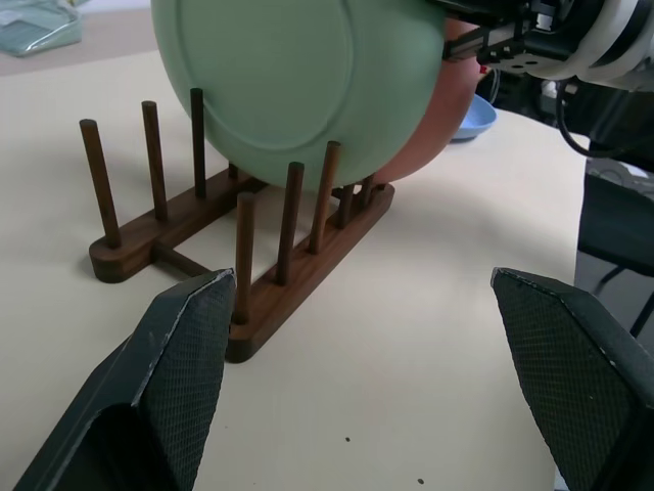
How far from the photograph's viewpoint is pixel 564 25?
19.5 cm

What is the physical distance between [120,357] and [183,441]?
0.059 feet

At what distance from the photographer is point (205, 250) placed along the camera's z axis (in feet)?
0.910

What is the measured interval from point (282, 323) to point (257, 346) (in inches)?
1.01

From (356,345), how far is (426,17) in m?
0.176

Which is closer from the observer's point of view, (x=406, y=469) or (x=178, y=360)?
(x=178, y=360)

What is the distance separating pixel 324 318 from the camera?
249 mm

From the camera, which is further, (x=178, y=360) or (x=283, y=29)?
(x=283, y=29)

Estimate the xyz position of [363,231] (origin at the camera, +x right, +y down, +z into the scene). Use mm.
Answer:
(27, -12, 317)

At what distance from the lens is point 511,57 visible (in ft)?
0.686

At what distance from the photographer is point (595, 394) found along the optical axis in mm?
65

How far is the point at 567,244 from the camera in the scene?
0.368 meters

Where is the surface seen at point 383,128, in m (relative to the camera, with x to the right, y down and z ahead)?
(0.029, -0.062, 0.213)

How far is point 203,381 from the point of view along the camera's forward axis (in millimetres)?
77

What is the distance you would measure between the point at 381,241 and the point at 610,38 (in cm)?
18.6

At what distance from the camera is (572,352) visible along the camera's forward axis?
7.0 cm

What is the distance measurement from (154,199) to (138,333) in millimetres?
217

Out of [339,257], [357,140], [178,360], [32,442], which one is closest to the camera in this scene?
[178,360]

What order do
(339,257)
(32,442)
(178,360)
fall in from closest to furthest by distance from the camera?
(178,360) < (32,442) < (339,257)

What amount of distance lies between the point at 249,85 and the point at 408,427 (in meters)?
0.208

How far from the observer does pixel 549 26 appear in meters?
0.195

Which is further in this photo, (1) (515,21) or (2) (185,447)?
(1) (515,21)

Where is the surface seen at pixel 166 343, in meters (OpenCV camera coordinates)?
(-0.026, 0.015, 0.064)
